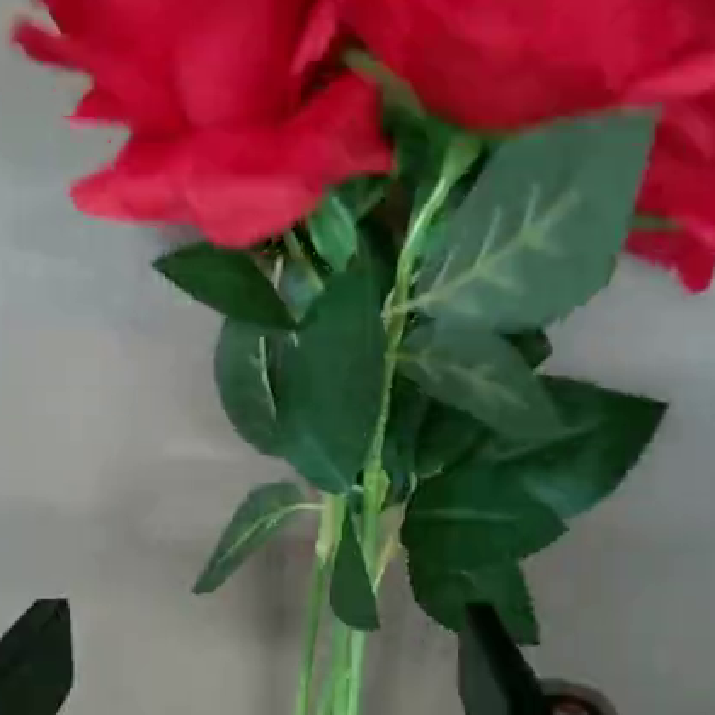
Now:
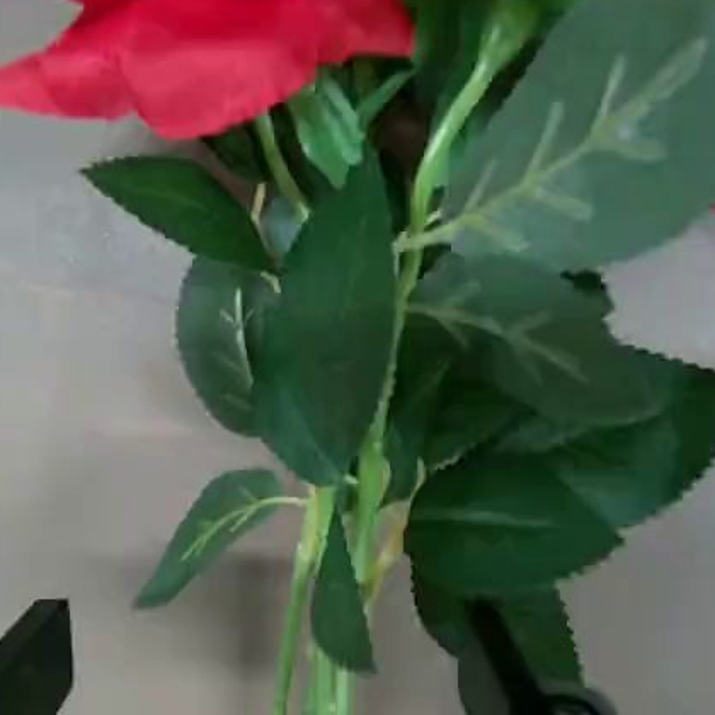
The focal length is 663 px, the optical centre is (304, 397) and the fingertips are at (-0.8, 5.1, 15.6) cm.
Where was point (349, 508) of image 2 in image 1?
[358, 511]
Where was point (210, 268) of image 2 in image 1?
[242, 326]
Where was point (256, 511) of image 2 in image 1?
[283, 516]
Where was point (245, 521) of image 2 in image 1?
[275, 524]
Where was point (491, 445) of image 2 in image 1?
[466, 457]
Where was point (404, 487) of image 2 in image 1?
[400, 493]
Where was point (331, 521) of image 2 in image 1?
[343, 522]
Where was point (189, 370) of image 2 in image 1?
[225, 402]
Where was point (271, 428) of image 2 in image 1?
[292, 450]
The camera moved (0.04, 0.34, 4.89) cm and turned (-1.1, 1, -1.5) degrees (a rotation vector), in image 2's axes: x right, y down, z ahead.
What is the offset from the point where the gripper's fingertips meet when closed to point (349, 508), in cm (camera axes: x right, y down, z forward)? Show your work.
Match in image 1: (358, 511)
Lens distortion: small
Corrected for the turn = (358, 511) rotated by (1.1, -1, 1.5) degrees = (343, 499)
Disparity in y = 499 - 508 = -9 px, too small to triangulate
Depth by eye ≈ 15.0 cm
Right of the camera = (x - centre x) * depth / focal length = (349 - 304) * 15.0 / 663 = 1.0 cm
Down from the camera = (y - centre y) * depth / focal length = (508 - 397) * 15.0 / 663 = 2.5 cm
From the fingertips = (right, down, depth) - fingertips = (1.0, 2.5, 15.0) - (-0.8, 5.1, 15.6) = (1.8, -2.6, -0.6) cm
If I closed now, would that point be between the fingertips? no
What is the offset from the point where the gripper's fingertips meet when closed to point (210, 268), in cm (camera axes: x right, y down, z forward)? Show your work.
Match in image 1: (242, 326)
Lens distortion: small
Corrected for the turn = (242, 326) rotated by (1.1, -1, 1.5) degrees = (232, 311)
Disparity in y = 311 - 268 = 43 px
Pixels from centre = 311 - 397 = -86 px
Depth = (focal length * move down - pixels from centre * move ahead) / disparity = (663 * 0.34 - (-86) * 4.89) / 43 = (225.42 - (-420.54)) / 43 = 645.96 / 43 = 15.0 cm
Right of the camera = (x - centre x) * depth / focal length = (210 - 304) * 15.0 / 663 = -2.1 cm
Down from the camera = (y - centre y) * depth / focal length = (268 - 397) * 15.0 / 663 = -2.9 cm
From the fingertips = (right, down, depth) - fingertips = (-2.1, -2.9, 15.0) - (-0.8, 5.1, 15.6) = (-1.3, -8.0, -0.6) cm
If I closed now, would that point be between the fingertips? no
